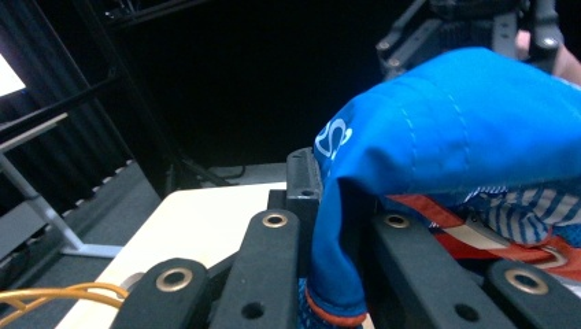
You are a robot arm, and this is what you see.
Q: Give me the range from the camera to the point at (215, 170). I need it in inches. Digits only.
A: 78.2
Q: Is the point at (462, 183) less than 6.1in from the camera? (yes/no)
A: yes
Q: From where this photo was taken, how far away is the point at (374, 232), in inches? Digits only.
A: 2.8
Q: Depth of the point at (521, 169) from the viewer, in inches? Digits only.
A: 2.6
Q: So how far away from us is the point at (89, 77) in this picture, in inches? Digits only.
A: 52.0
